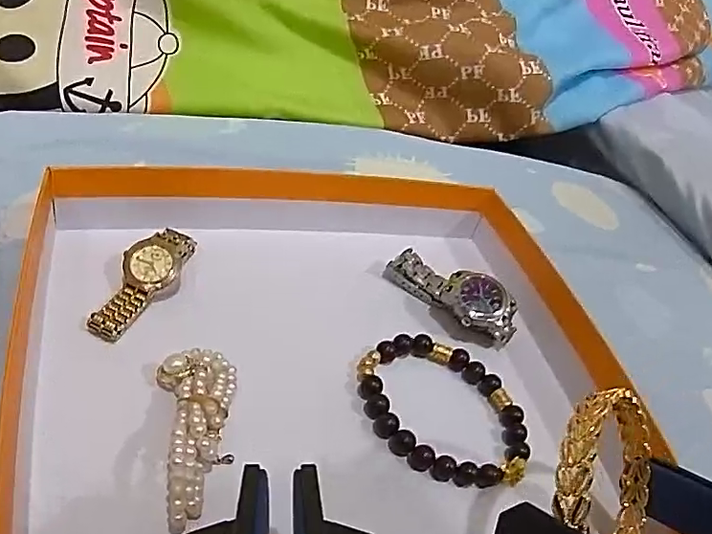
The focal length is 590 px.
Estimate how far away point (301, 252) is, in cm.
25.4
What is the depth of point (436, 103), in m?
0.41
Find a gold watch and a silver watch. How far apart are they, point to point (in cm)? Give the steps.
Gold watch: pixel (149, 265), depth ≈ 22.0 cm
Silver watch: pixel (479, 304), depth ≈ 22.8 cm
Offset in the image plane ≈ 13.1 cm
Depth offset = 22.8 - 22.0 = 0.8 cm
Total distance = √(offset in the image plane² + depth offset²) = √(13.1² + 0.8²) = 13.1 cm
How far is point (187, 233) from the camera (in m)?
0.25
